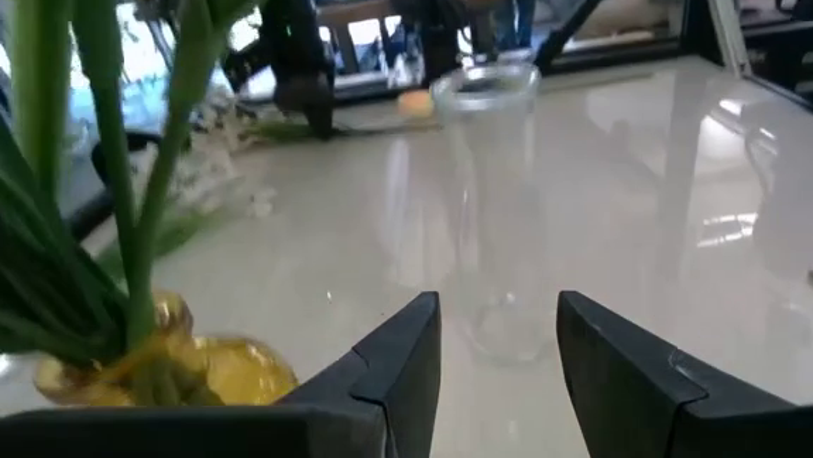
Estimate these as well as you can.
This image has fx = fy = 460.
1. What's the remaining forward stroke to the yellow vase seen at (246, 373) in centimeters?
1.5 centimeters
2. Vertically, in the tool's frame, how far is it from the tool tip's line to the yellow vase seen at (246, 373) in centimeters?
down by 2.8 centimeters
3. Exercise: find the lateral displacement from the fingertips to the yellow vase seen at (246, 373). Use centimeters.
left by 7.2 centimeters
